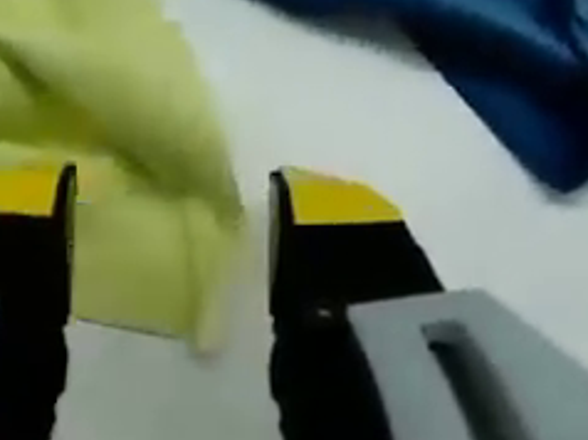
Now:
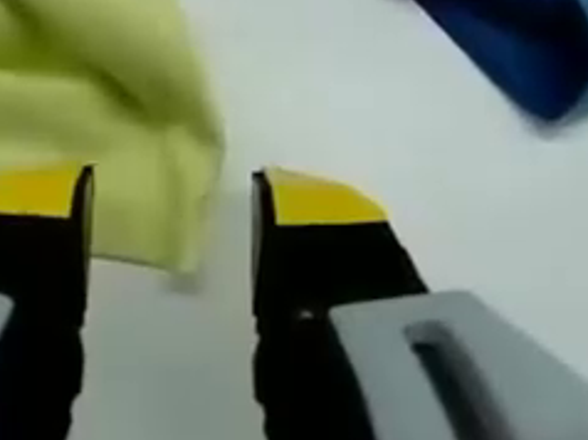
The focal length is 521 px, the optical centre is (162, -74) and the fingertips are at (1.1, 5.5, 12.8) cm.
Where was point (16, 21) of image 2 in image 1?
[29, 92]
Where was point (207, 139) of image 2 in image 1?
[225, 213]
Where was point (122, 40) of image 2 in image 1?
[139, 112]
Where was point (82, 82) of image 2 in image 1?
[98, 158]
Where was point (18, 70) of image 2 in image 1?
[31, 145]
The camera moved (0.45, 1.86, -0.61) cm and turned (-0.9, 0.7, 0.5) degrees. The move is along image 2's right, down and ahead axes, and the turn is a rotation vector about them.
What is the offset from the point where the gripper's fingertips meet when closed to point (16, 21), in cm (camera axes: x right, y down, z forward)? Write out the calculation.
Same point in image 1: (29, 92)
Lens distortion: too large to triangulate
Depth ≈ 15.0 cm
Right of the camera ≈ -4.4 cm
Down from the camera ≈ 2.8 cm
From the fingertips = (right, down, depth) − fingertips = (-4.4, 2.8, 15.0) − (1.1, 5.5, 12.8) = (-5.5, -2.7, 2.2) cm
Between the fingers? no
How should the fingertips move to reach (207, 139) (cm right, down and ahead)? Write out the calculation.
Same point in image 1: (225, 213)
Lens distortion: too large to triangulate
Depth ≈ 13.1 cm
Right of the camera ≈ 1.2 cm
Down from the camera ≈ 5.7 cm
From the fingertips = (right, down, depth) − fingertips = (1.2, 5.7, 13.1) − (1.1, 5.5, 12.8) = (0.1, 0.2, 0.3) cm
Between the fingers? yes
